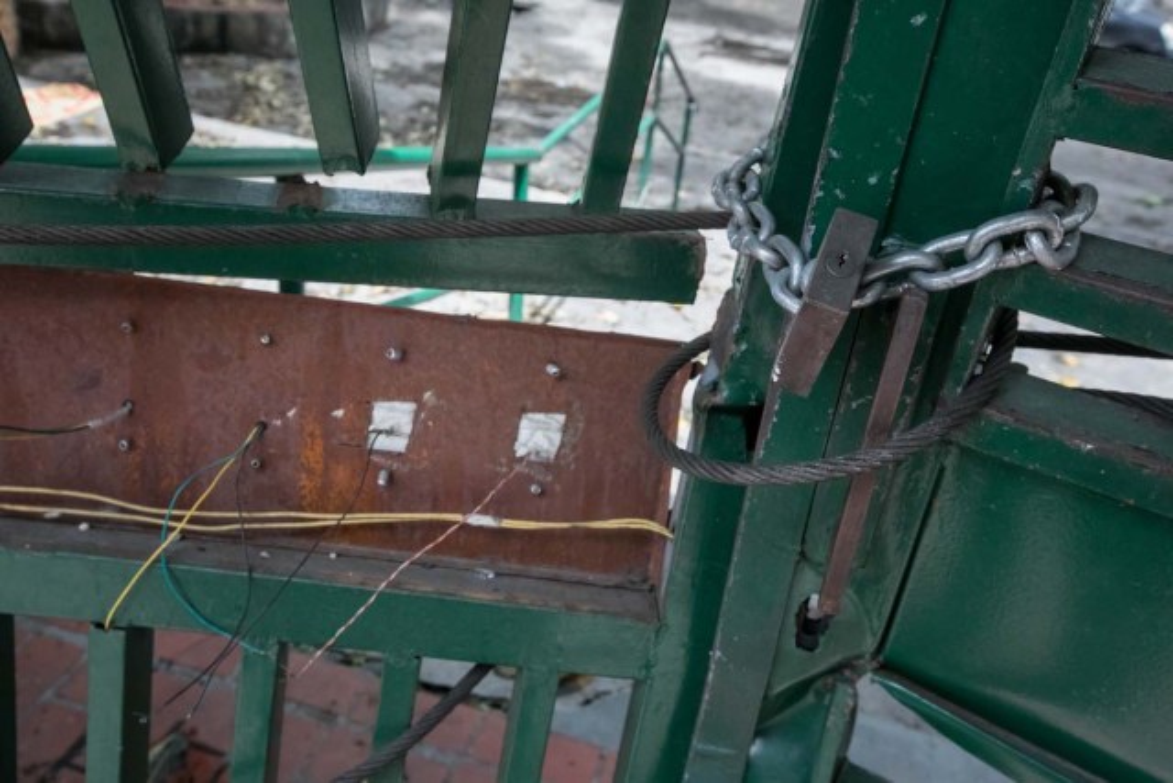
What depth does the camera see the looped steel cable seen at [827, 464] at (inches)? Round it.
That's 50in.
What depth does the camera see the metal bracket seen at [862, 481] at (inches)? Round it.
That's 53in.
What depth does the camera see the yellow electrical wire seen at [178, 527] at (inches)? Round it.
That's 62in.
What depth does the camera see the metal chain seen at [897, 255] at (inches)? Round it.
That's 49in.
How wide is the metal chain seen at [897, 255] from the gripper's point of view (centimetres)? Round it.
Approximately 3cm.
